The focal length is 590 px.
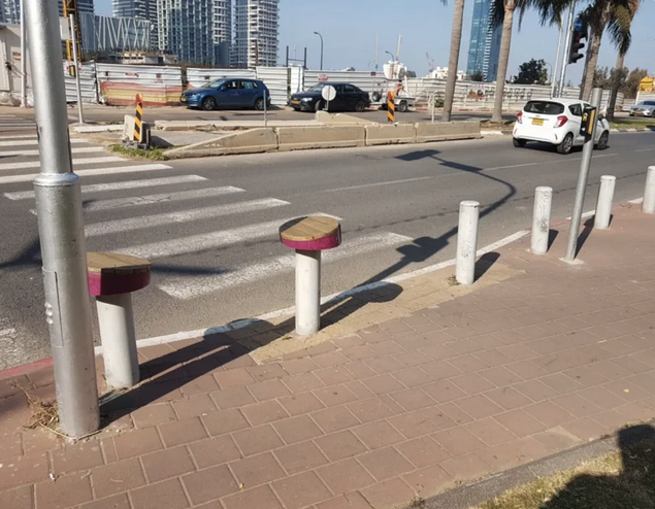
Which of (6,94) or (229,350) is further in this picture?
(6,94)

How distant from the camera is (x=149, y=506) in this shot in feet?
9.43

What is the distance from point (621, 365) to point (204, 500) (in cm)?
338

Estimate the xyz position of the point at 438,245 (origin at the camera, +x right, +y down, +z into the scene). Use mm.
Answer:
(1532, -121, 8156)

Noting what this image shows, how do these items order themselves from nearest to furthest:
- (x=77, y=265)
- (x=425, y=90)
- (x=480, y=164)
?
(x=77, y=265), (x=480, y=164), (x=425, y=90)

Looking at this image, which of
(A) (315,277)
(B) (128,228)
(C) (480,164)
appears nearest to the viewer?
(A) (315,277)

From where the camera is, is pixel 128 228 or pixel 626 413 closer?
pixel 626 413

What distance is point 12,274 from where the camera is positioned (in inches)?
246

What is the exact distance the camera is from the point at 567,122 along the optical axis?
18.3 m

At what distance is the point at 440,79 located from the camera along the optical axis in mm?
46062

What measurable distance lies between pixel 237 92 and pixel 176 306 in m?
25.5

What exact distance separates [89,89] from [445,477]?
100ft

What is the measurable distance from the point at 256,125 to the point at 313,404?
1815cm

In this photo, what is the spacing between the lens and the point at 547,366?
14.9 feet

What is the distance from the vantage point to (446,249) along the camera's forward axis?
7.97 meters

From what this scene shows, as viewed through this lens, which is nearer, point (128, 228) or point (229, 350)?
point (229, 350)

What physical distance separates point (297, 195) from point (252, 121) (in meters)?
13.5

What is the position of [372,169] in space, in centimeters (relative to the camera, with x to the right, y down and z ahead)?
(107, -200, 1392)

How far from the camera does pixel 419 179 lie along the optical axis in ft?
42.5

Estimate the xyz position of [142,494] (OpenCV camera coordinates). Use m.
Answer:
(-0.92, 1.20, 2.96)

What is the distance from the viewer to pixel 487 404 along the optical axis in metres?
3.95

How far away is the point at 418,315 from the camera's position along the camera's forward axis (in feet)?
17.7

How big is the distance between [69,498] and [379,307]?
3.27 metres
